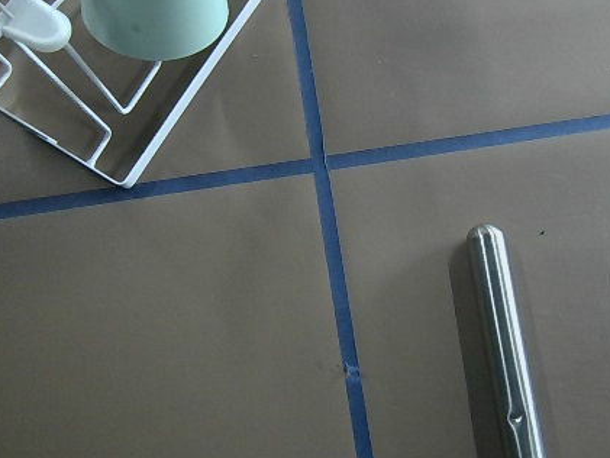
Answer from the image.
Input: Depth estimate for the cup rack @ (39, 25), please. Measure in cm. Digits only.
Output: 29.0
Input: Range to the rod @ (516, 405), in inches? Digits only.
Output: 15.6
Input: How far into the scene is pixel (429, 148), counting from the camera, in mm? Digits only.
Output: 438
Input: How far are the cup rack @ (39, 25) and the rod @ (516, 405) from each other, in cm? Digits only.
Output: 32.1
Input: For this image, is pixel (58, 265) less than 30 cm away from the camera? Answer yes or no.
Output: No
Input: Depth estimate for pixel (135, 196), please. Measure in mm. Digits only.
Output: 442
